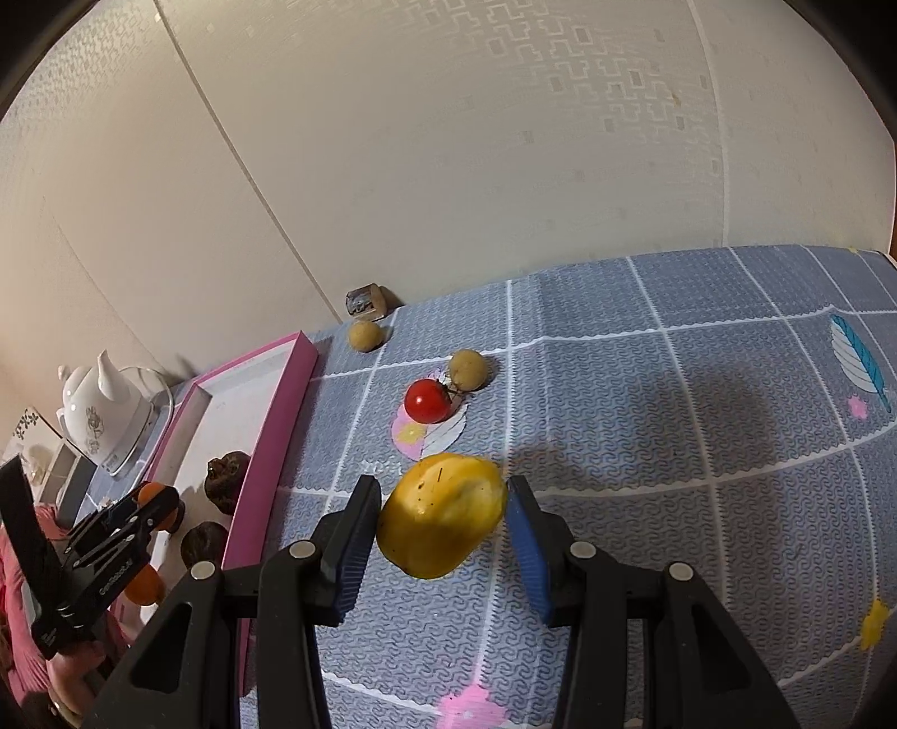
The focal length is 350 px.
If a robot cleared objects in order of distance from the camera, nearest first, would the tan ball at (468, 368) be cleared before the yellow fruit at (447, 504)?
no
If depth is the z coordinate along the optical axis, pointing away from the lens, is the depth of the small red fruit at (428, 401) higher than that of the yellow fruit at (447, 504)?
yes
Reading the picture as a north-up map, is the yellow fruit at (447, 504) further south than the tan ball at (468, 368)?
yes
